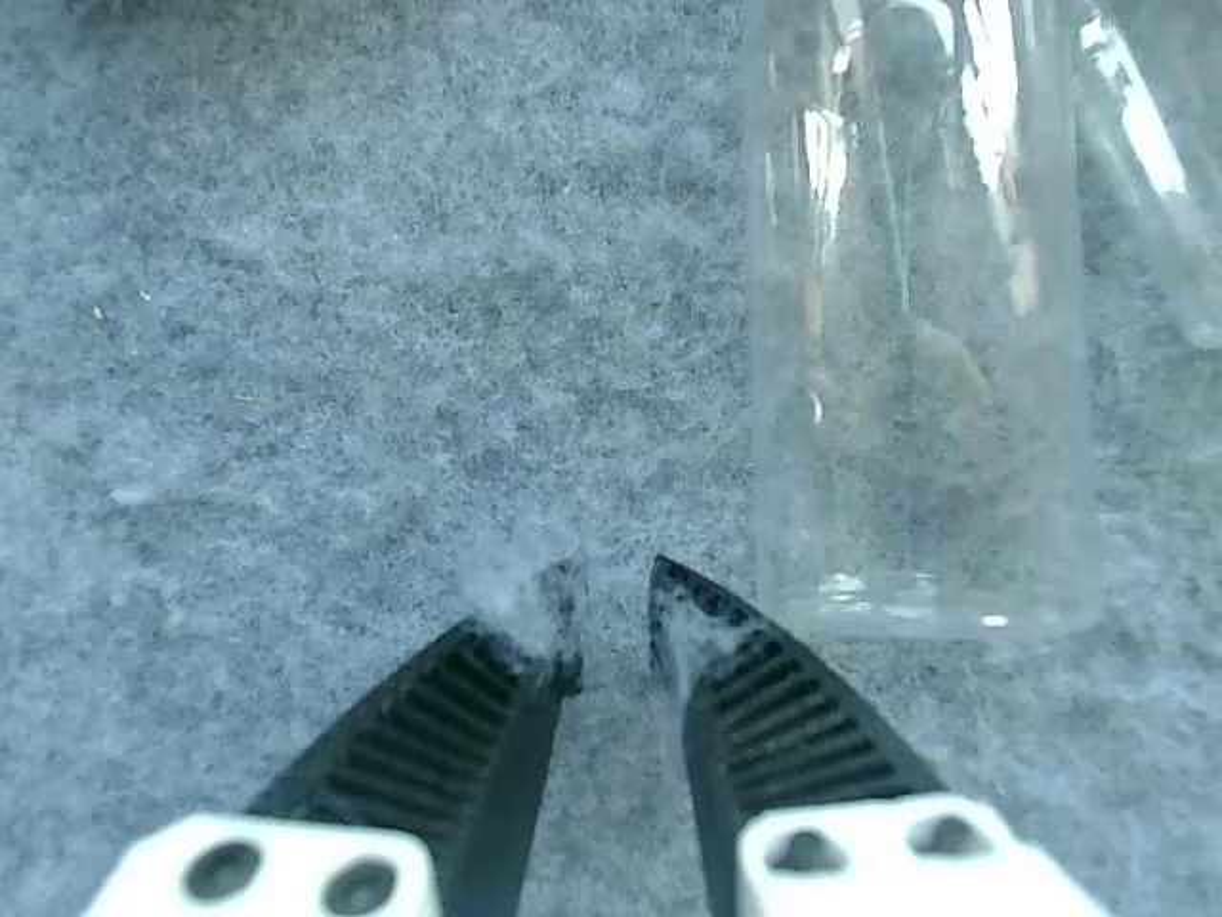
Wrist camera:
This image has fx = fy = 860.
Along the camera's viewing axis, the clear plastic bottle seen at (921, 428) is 5.2 inches out.
